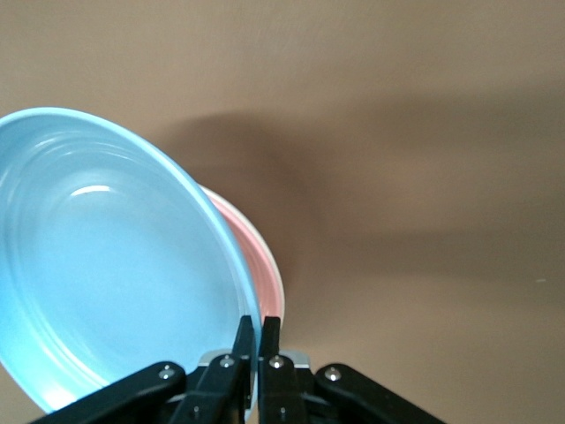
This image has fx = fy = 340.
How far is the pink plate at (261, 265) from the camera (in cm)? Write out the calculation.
Actual size: about 9.5 cm
Edges: (228, 201), (280, 317)
Size in the image = sqrt((280 - 228)^2 + (317 - 201)^2) = 127 px
Depth = focal length * actual size / size in the image = 340 * 9.5 / 127 = 25.4 cm
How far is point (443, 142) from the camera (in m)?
0.206
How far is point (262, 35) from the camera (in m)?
0.207
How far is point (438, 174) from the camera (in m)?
0.214
